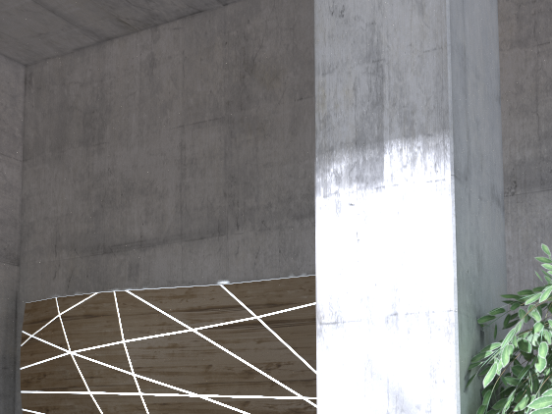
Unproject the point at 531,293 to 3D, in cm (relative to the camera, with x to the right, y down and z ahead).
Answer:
(66, 22, 223)

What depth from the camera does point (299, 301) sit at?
628 cm

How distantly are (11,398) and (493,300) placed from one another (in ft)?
19.6

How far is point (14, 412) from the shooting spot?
7.48 m

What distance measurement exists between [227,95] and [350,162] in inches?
186

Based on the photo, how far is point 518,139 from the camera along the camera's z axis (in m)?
5.78

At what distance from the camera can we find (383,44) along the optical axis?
2.48 metres

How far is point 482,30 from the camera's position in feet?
8.84

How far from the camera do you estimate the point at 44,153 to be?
26.2 ft

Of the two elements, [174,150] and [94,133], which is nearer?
[174,150]

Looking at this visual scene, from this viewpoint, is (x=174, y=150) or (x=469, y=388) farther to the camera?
(x=174, y=150)

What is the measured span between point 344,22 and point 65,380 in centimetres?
510

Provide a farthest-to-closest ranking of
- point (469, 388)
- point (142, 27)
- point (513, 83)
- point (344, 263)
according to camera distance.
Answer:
point (142, 27) > point (513, 83) > point (344, 263) > point (469, 388)

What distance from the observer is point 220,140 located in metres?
7.00

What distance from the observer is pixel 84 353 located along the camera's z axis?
6792 millimetres

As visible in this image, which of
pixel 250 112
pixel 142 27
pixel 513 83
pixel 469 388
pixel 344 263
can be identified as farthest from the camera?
pixel 142 27

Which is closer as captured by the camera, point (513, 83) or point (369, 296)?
point (369, 296)

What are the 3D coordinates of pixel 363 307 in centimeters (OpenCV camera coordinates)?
(24, 27, 232)

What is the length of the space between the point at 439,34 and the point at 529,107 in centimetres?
361

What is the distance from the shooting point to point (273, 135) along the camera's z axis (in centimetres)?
676

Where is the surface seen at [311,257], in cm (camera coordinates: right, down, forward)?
(26, 37, 634)

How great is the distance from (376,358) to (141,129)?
546cm

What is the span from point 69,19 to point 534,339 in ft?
20.0
